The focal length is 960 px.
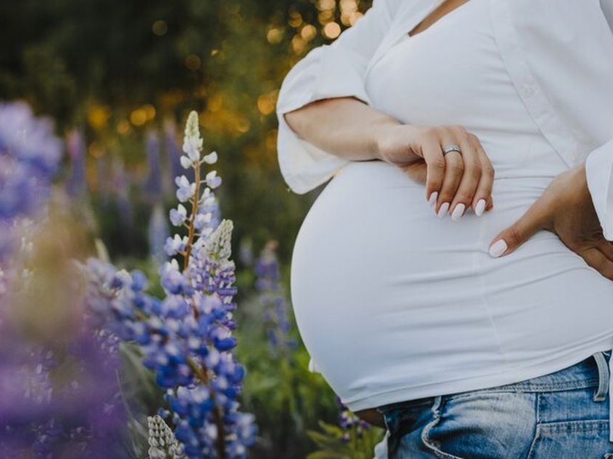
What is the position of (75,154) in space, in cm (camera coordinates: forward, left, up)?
(622, 150, 49)

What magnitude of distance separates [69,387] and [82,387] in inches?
0.5

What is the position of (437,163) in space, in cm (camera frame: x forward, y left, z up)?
(149, -20, 10)

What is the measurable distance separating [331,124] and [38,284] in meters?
0.93

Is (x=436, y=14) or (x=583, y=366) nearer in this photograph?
(x=583, y=366)

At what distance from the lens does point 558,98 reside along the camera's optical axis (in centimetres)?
156

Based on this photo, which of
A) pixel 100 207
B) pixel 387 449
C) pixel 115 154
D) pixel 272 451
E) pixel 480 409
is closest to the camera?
pixel 480 409

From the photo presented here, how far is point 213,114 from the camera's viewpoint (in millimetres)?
14135

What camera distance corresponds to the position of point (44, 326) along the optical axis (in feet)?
3.41

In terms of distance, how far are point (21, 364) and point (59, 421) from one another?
0.08 m

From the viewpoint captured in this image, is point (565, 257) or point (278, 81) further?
point (278, 81)

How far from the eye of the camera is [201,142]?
1.40 metres

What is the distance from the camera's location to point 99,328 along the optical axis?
1.08m

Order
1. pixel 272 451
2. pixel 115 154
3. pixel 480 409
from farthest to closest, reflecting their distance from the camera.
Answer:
pixel 115 154
pixel 272 451
pixel 480 409

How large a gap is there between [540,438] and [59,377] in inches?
28.6

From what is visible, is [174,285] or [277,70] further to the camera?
[277,70]

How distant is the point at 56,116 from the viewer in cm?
1167

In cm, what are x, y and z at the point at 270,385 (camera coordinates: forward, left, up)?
(316, 12, -51)

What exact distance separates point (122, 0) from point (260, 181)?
1076cm

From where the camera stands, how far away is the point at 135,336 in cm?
102

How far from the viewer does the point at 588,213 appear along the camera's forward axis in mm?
1472

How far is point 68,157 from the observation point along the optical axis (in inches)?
311

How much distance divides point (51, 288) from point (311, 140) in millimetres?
1010
